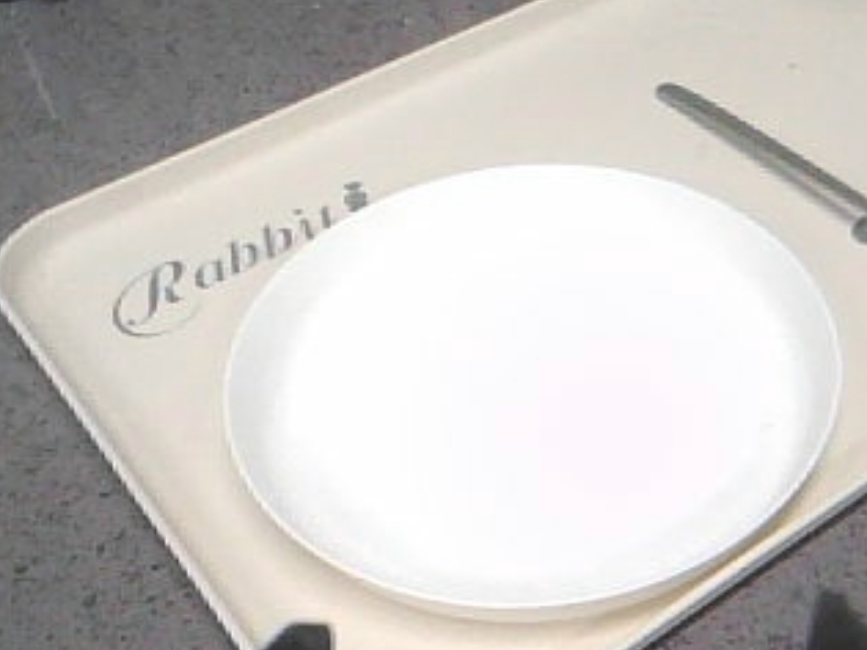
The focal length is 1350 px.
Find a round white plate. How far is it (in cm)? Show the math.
Location: (538, 386)
Endpoints: (227, 392), (838, 392)
Span in pixels = 838 - 227 = 611 px
True span ~ 18.0 cm
Distance = focal length * true span / span in pixels = 1350 * 18.0 / 611 = 39.8 cm
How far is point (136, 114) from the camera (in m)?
0.530
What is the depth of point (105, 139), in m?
0.520
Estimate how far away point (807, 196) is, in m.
0.475
